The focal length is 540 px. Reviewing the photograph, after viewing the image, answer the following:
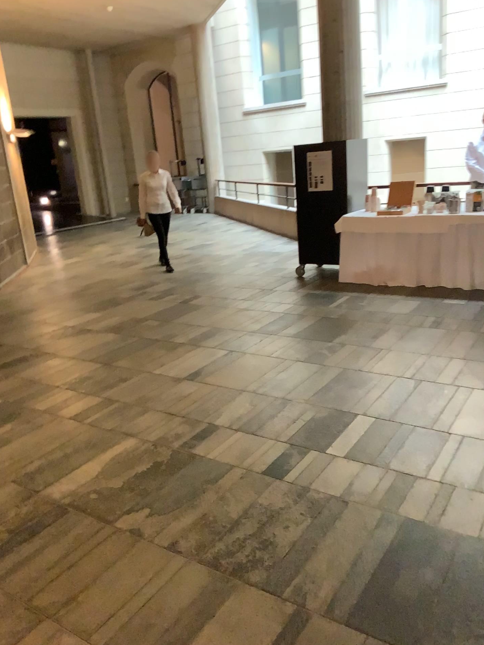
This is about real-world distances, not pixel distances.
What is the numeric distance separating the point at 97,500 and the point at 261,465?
2.56 feet

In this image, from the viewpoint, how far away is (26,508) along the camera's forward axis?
250cm

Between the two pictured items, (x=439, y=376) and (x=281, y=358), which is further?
(x=281, y=358)

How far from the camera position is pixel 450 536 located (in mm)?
2068

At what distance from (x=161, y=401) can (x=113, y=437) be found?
0.48 metres

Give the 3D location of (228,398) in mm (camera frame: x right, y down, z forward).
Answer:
(-88, 482, 3434)

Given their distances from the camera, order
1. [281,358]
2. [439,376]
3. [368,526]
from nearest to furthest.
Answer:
[368,526] < [439,376] < [281,358]

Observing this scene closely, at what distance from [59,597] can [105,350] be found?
2763 mm

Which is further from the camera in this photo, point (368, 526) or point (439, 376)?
point (439, 376)

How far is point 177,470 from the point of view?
2686 mm

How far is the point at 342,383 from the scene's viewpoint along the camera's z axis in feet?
11.5

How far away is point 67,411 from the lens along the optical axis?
3.47 m

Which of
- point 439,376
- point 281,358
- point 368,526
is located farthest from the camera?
point 281,358

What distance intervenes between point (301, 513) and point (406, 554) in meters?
0.45

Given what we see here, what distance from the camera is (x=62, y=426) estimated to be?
10.7 feet

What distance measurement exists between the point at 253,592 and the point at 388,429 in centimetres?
131

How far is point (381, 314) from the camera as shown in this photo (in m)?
4.85

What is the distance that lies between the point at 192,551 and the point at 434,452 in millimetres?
1267

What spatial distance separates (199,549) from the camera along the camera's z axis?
2.11 meters

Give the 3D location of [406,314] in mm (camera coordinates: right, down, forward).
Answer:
(1453, -68, 4803)

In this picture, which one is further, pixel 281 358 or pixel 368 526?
pixel 281 358

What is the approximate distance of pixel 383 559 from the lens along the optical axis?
1982mm

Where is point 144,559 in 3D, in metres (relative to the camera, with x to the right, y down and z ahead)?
(-0.38, 0.91, 2.09)
